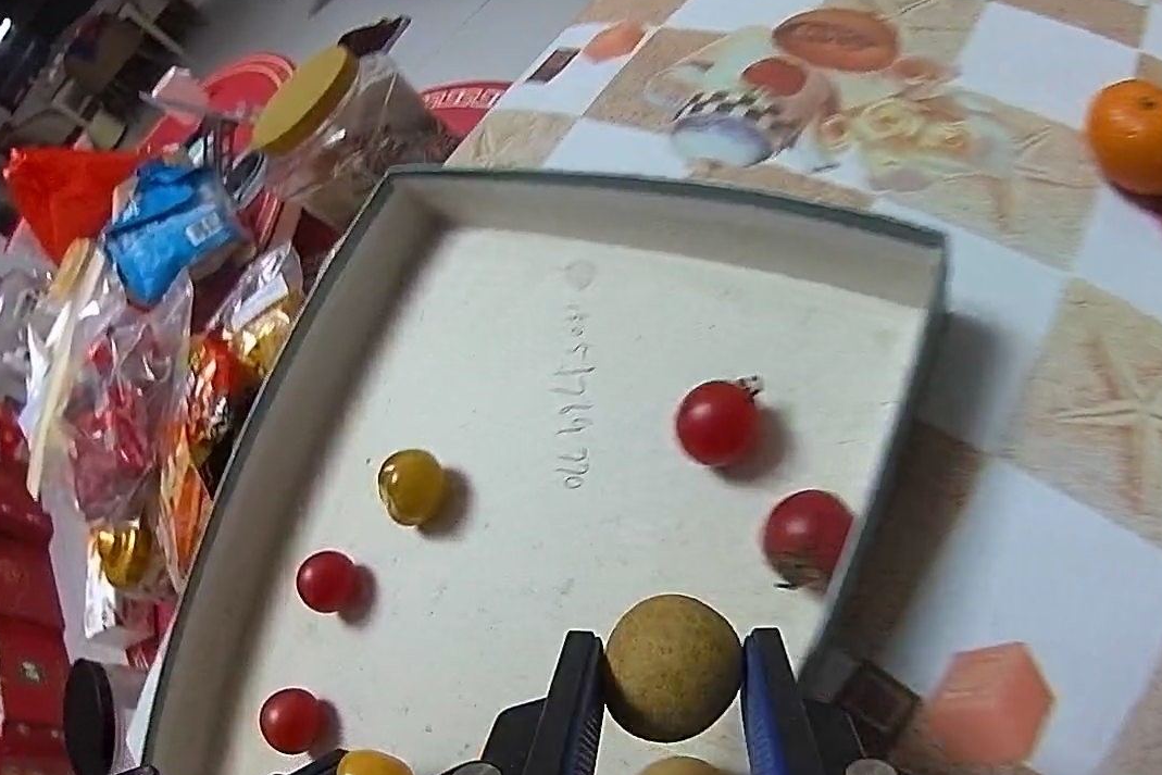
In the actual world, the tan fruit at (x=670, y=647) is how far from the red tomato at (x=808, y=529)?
Measured point to point, the tan fruit at (x=670, y=647) and the red tomato at (x=808, y=529) are 5 centimeters apart.

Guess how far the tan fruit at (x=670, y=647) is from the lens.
The image puts the tan fruit at (x=670, y=647) at a depth of 11 centimeters.

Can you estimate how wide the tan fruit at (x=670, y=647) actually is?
From the image, the width of the tan fruit at (x=670, y=647) is estimated at 2 centimeters.

